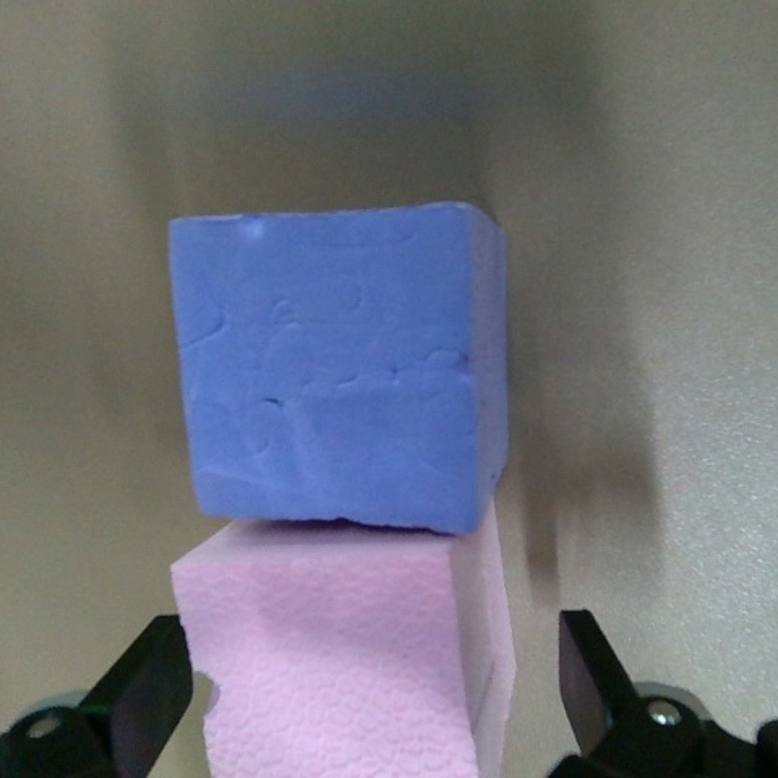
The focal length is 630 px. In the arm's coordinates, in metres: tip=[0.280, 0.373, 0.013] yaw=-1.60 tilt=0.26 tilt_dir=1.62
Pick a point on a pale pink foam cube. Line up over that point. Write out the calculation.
Pale pink foam cube: pixel (341, 658)
Going straight down, the gripper lands at: (375, 619)
Offset right in the image: about 0.006 m (measured in the arm's xy plane; from this camera angle, the point appears left of the landing spot)
Offset up in the image: about 0.012 m (measured in the arm's xy plane; from this camera angle, the point appears below the landing spot)
Image right, in the arm's axes = (cos(yaw), sin(yaw)) = (cos(-1.60), sin(-1.60)) = (-0.029, -1.000)
Image up, in the arm's axes = (-sin(yaw), cos(yaw)) = (1.000, -0.029)
Move = offset right * image right + offset up * image up = 0.006 * (-0.029, -1.000) + 0.012 * (1.000, -0.029) = (0.012, -0.006) m
Target = tip + move = (0.280, 0.373) + (0.012, -0.006) = (0.292, 0.367) m
Distance to move = sqrt(0.012^2 + (-0.006)^2) = 0.013 m
Lined up already (within 0.02 m)? 0.013 < 0.02, so yes
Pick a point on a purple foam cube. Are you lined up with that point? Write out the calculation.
Purple foam cube: pixel (333, 381)
Going straight down, the gripper lands at: (375, 619)
Offset right in the image: about 0.006 m (measured in the arm's xy plane; from this camera angle, the point appears left of the landing spot)
Offset up in the image: about 0.067 m
Image right, in the arm's axes = (cos(yaw), sin(yaw)) = (cos(-1.60), sin(-1.60)) = (-0.029, -1.000)
Image up, in the arm's axes = (-sin(yaw), cos(yaw)) = (1.000, -0.029)
Move = offset right * image right + offset up * image up = 0.006 * (-0.029, -1.000) + 0.067 * (1.000, -0.029) = (0.067, -0.008) m
Target = tip + move = (0.280, 0.373) + (0.067, -0.008) = (0.347, 0.365) m
Distance to move = sqrt(0.067^2 + (-0.008)^2) = 0.067 m
Lined up (within 0.02 m)? 0.067 >= 0.02, so no
